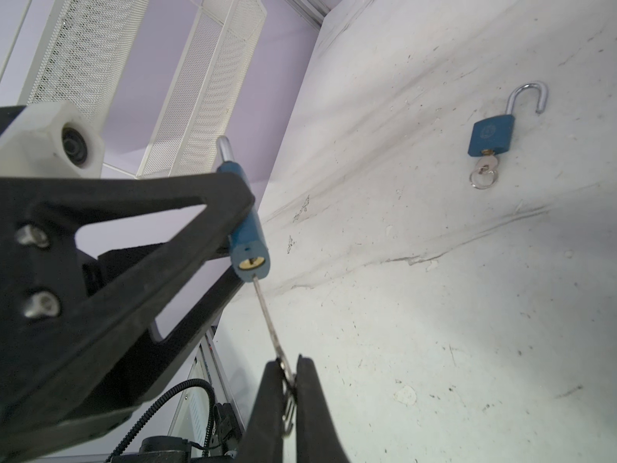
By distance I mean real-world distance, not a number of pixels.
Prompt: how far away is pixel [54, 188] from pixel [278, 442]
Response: ~0.094 m

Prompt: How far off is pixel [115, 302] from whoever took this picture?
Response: ~0.063 m

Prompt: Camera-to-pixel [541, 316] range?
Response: ~0.160 m

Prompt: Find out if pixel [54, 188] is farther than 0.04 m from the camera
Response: yes

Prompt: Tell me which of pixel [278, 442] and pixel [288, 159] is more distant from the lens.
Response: pixel [288, 159]

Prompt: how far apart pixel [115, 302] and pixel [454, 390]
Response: ~0.203 m

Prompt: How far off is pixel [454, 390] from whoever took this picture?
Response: ~0.182 m

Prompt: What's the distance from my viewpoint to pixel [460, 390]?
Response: ~0.179 m

